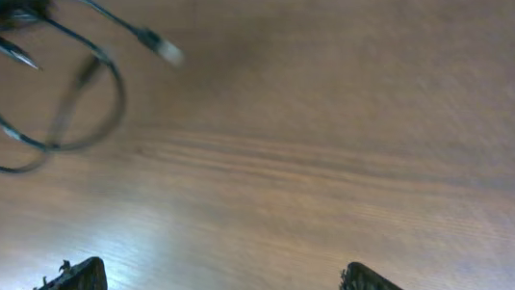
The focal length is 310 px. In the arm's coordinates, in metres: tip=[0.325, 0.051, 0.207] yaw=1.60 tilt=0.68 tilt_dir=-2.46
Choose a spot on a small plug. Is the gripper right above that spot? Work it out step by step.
Small plug: at (170, 50)
Spot straight below the gripper: (331, 218)
Offset right in the picture ≈ -0.183 m
Offset up in the picture ≈ 0.196 m
Picture right, in the arm's axes = (cos(yaw), sin(yaw)) = (cos(1.60), sin(1.60)) = (-0.029, 1.000)
Picture up, in the arm's axes = (-sin(yaw), cos(yaw)) = (-1.000, -0.029)
Move = offset right × picture right + offset up × picture up = -0.183 × (-0.029, 1.000) + 0.196 × (-1.000, -0.029) = (-0.191, -0.189) m
Target = tip + move = (0.325, 0.051) + (-0.191, -0.189) = (0.134, -0.138) m
Length of the move = √((-0.191)² + (-0.189)²) = 0.269 m
Lined up (within 0.02 m)? 0.269 ≥ 0.02, so no
